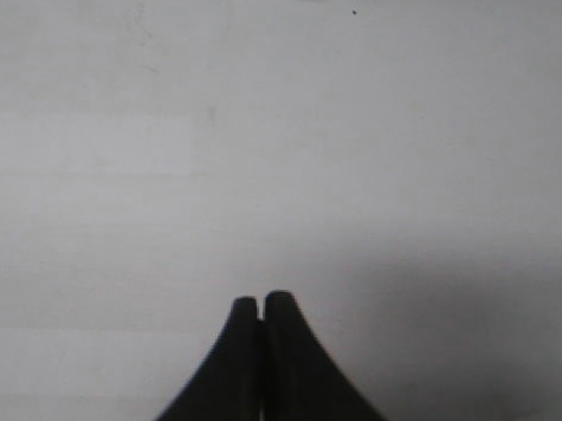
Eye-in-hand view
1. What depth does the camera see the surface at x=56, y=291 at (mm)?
275 mm.
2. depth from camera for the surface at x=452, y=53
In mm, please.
295 mm.
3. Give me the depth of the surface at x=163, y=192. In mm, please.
282 mm.
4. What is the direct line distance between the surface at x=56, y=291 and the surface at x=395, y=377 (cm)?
16.5 cm.
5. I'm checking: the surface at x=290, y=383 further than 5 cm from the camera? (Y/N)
Y.
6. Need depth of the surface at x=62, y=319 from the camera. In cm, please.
27.5 cm.
